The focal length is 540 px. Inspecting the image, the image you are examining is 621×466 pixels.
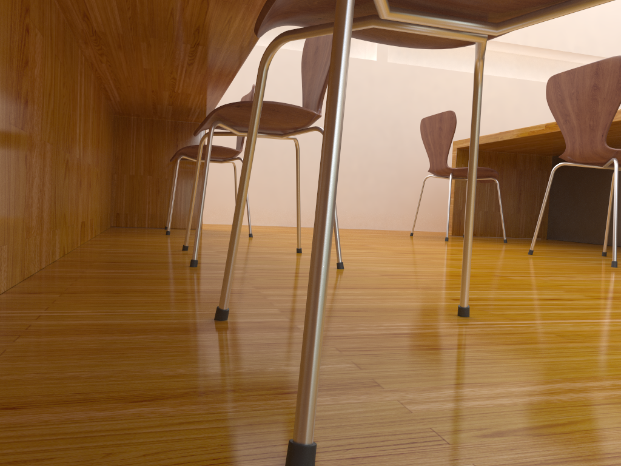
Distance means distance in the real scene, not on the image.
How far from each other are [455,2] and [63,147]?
3.50 ft

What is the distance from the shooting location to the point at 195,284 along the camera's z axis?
98 centimetres

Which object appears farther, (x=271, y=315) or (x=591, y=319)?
(x=591, y=319)

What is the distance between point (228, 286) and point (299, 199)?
1.02 metres

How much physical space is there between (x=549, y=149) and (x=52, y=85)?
2915 millimetres

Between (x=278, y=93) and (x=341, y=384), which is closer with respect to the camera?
(x=341, y=384)

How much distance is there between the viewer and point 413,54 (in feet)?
13.6

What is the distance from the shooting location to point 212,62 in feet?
5.15

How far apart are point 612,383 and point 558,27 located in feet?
14.6

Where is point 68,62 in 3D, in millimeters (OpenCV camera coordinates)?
(-596, -421, 1326)

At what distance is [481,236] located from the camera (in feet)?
11.6

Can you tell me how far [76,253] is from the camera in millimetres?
1401

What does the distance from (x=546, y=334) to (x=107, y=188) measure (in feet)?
7.00

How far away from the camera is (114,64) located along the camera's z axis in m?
1.64

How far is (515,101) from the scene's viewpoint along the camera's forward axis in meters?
4.18

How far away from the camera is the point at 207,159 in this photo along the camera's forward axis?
127cm

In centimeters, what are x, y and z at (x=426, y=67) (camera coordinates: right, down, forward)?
(85, -121, 395)

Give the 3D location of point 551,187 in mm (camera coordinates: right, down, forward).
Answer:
(1618, -303, 3609)

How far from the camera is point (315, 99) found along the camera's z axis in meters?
1.46

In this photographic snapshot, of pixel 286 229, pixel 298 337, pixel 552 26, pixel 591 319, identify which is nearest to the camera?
pixel 298 337

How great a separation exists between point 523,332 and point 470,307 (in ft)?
0.56

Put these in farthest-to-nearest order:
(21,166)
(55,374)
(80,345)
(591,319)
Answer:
(21,166) > (591,319) > (80,345) > (55,374)

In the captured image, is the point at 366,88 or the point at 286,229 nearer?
the point at 286,229
